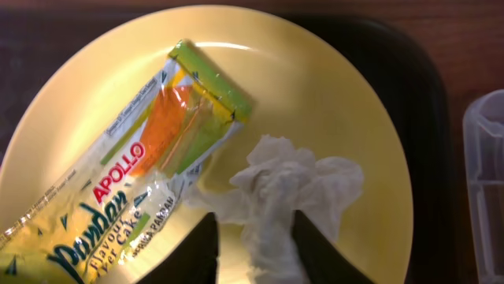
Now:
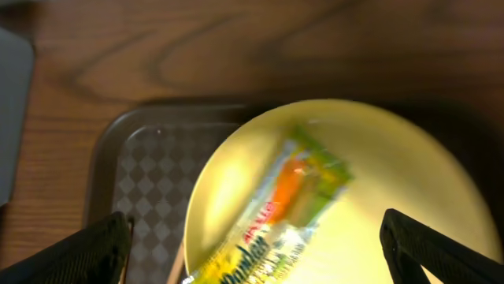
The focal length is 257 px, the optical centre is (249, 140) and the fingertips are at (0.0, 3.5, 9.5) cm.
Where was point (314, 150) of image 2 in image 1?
[203, 75]
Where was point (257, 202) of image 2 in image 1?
[115, 139]
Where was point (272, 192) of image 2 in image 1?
[141, 128]
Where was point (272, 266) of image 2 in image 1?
[129, 231]
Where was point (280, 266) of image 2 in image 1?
[139, 230]
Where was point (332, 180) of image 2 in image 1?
[224, 114]
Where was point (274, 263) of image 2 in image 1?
[132, 227]
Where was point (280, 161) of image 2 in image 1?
[155, 87]
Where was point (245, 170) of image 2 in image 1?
[110, 98]
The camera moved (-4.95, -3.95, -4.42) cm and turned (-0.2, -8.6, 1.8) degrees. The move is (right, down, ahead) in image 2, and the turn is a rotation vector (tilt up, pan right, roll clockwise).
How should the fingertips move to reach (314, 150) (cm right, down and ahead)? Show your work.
Match in image 1: (203, 75)
Lens distortion: small
Without the rotation = (203, 75) rotated by (0.2, 8.6, -1.8) degrees = (240, 76)
Disparity in x = 240 − 314 = -74 px
Pixels from centre = 240 − 249 = -9 px
Depth = (focal length × move right − pixels from centre × move ahead) ÷ disparity = (257 × (-4.95) − (-9) × (-4.42)) ÷ (-74) = (-1272.15 − 39.78) ÷ (-74) = -1311.93 ÷ (-74) = 17.7 cm
Right of the camera = (x − centre x) × depth ÷ focal length = (314 − 249) × 17.7 ÷ 257 = 4.5 cm
Down from the camera = (y − centre y) × depth ÷ focal length = (150 − 140) × 17.7 ÷ 257 = 0.7 cm
Offset = (right, down, depth) − fingertips = (4.5, 0.7, 17.7) − (0.0, 3.5, 9.5) = (4.5, -2.8, 8.2) cm
Between the fingers? no
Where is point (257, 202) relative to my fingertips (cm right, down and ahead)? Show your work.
Match in image 1: (115, 139)
Lens distortion: small
Without the rotation = (115, 139) rotated by (0.2, 8.6, -1.8) degrees = (161, 142)
Disparity in x = 161 − 257 = -96 px
Pixels from centre = 161 − 249 = -88 px
Depth = (focal length × move right − pixels from centre × move ahead) ÷ disparity = (257 × (-4.95) − (-88) × (-4.42)) ÷ (-96) = (-1272.15 − 388.96) ÷ (-96) = -1661.11 ÷ (-96) = 17.3 cm
Right of the camera = (x − centre x) × depth ÷ focal length = (257 − 249) × 17.3 ÷ 257 = 0.5 cm
Down from the camera = (y − centre y) × depth ÷ focal length = (202 − 140) × 17.3 ÷ 257 = 4.2 cm
Offset = (right, down, depth) − fingertips = (0.5, 4.2, 17.3) − (0.0, 3.5, 9.5) = (0.5, 0.7, 7.8) cm
Between the fingers? no
